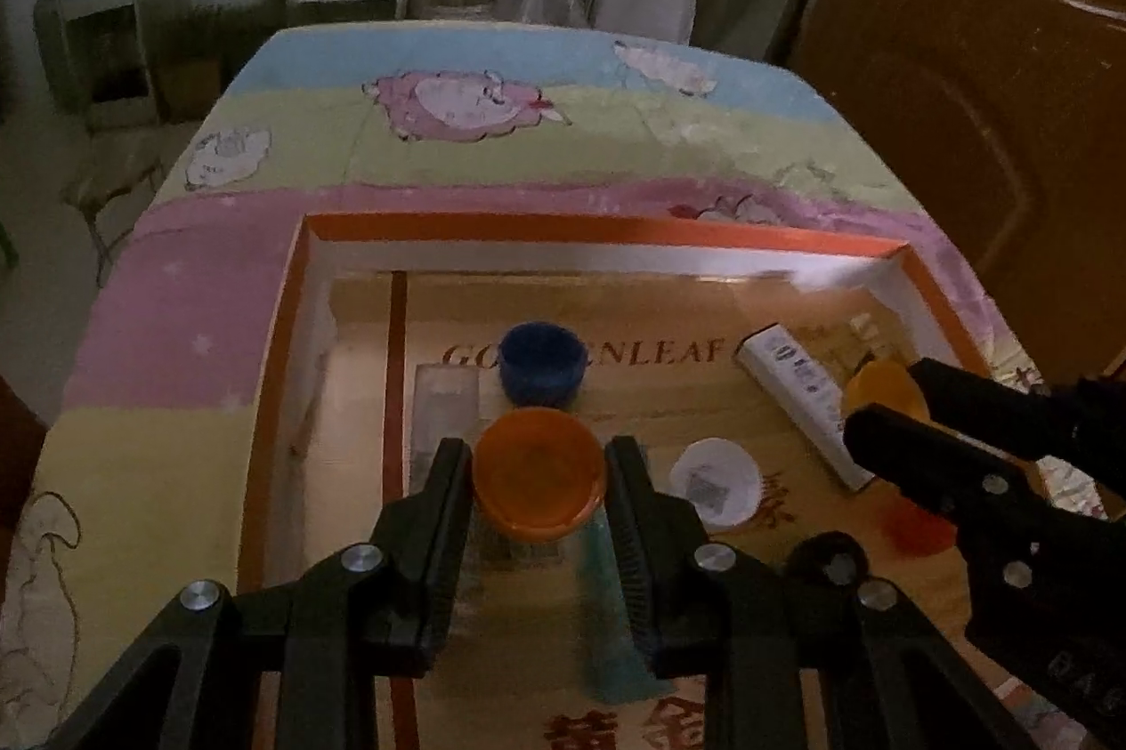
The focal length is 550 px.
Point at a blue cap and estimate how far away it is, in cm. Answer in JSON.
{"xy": [543, 363], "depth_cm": 18.6}
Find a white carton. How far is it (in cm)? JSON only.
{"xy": [801, 394], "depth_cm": 19.0}
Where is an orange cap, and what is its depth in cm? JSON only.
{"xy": [538, 487], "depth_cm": 11.2}
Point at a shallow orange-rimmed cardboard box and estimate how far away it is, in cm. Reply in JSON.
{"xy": [601, 229], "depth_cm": 21.9}
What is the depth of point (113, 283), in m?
0.193
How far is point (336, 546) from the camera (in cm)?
14.4
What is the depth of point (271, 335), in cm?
15.5
